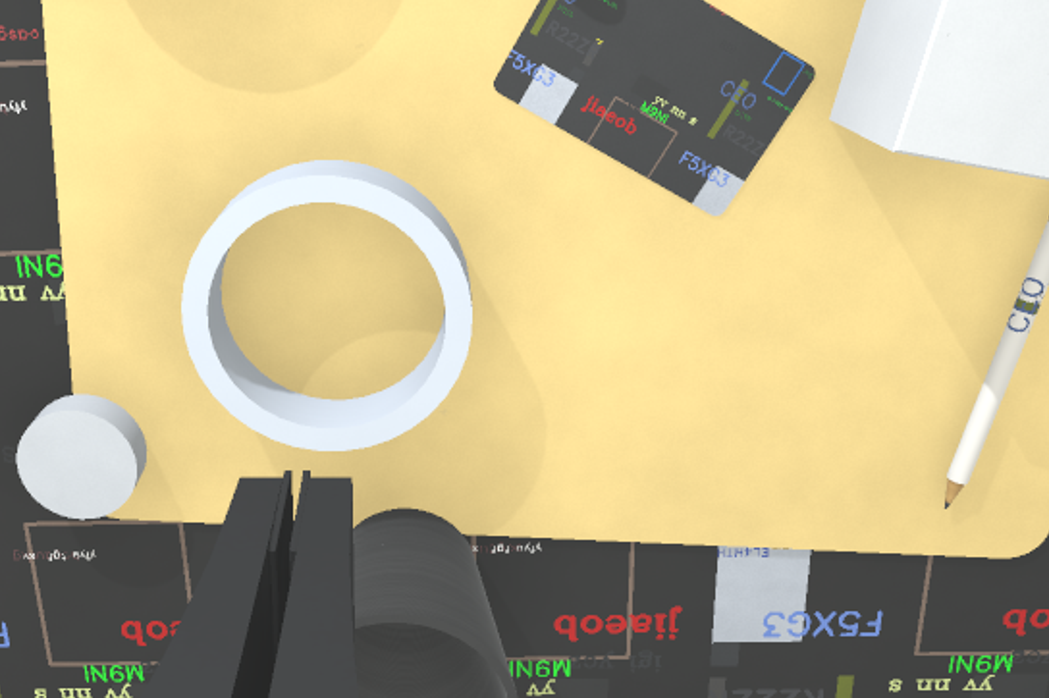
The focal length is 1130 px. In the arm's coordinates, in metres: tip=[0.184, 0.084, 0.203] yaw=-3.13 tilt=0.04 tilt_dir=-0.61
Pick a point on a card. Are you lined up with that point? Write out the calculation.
Card: pixel (652, 74)
Spot straight below the gripper: (398, 111)
Offset right in the image ≈ 0.079 m
Offset up in the image ≈ 0.012 m
Image right, in the arm's axes = (cos(yaw), sin(yaw)) = (cos(-3.13), sin(-3.13)) = (-1.000, -0.012)
Image up, in the arm's axes = (-sin(yaw), cos(yaw)) = (0.012, -1.000)
Move = offset right × image right + offset up × image up = 0.079 × (-1.000, -0.012) + 0.012 × (0.012, -1.000) = (-0.079, -0.013) m
Target = tip + move = (0.184, 0.084) + (-0.079, -0.013) = (0.105, 0.071) m
Length of the move = √((-0.079)² + (-0.013)²) = 0.080 m
Lined up (within 0.02 m)? 0.080 ≥ 0.02, so no
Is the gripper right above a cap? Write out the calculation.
Cap: pixel (81, 456)
Spot straight below the gripper: (398, 111)
Offset right in the image ≈ -0.108 m
Offset up in the image ≈ -0.116 m
Image right, in the arm's axes = (cos(yaw), sin(yaw)) = (cos(-3.13), sin(-3.13)) = (-1.000, -0.012)
Image up, in the arm's axes = (-sin(yaw), cos(yaw)) = (0.012, -1.000)
Move = offset right × image right + offset up × image up = -0.108 × (-1.000, -0.012) + (-0.116) × (0.012, -1.000) = (0.107, 0.117) m
Target = tip + move = (0.184, 0.084) + (0.107, 0.117) = (0.291, 0.201) m
Length of the move = √(0.107² + 0.117²) = 0.159 m
Lined up (within 0.02 m)? 0.159 ≥ 0.02, so no
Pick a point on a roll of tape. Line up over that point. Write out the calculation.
Roll of tape: pixel (295, 407)
Spot straight below the gripper: (398, 111)
Offset right in the image ≈ -0.034 m
Offset up in the image ≈ -0.098 m
Image right, in the arm's axes = (cos(yaw), sin(yaw)) = (cos(-3.13), sin(-3.13)) = (-1.000, -0.012)
Image up, in the arm's axes = (-sin(yaw), cos(yaw)) = (0.012, -1.000)
Move = offset right × image right + offset up × image up = -0.034 × (-1.000, -0.012) + (-0.098) × (0.012, -1.000) = (0.033, 0.098) m
Target = tip + move = (0.184, 0.084) + (0.033, 0.098) = (0.217, 0.182) m
Length of the move = √(0.033² + 0.098²) = 0.103 m
Lined up already (within 0.02 m)? 0.103 ≥ 0.02, so no
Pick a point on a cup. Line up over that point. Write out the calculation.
Cup: pixel (427, 673)
Spot straight below the gripper: (398, 111)
Offset right in the image ≈ 0.012 m
Offset up in the image ≈ -0.193 m
Image right, in the arm's axes = (cos(yaw), sin(yaw)) = (cos(-3.13), sin(-3.13)) = (-1.000, -0.012)
Image up, in the arm's axes = (-sin(yaw), cos(yaw)) = (0.012, -1.000)
Move = offset right × image right + offset up × image up = 0.012 × (-1.000, -0.012) + (-0.193) × (0.012, -1.000) = (-0.014, 0.193) m
Target = tip + move = (0.184, 0.084) + (-0.014, 0.193) = (0.170, 0.277) m
Length of the move = √((-0.014)² + 0.193²) = 0.194 m
Lined up already (within 0.02 m)? 0.194 ≥ 0.02, so no
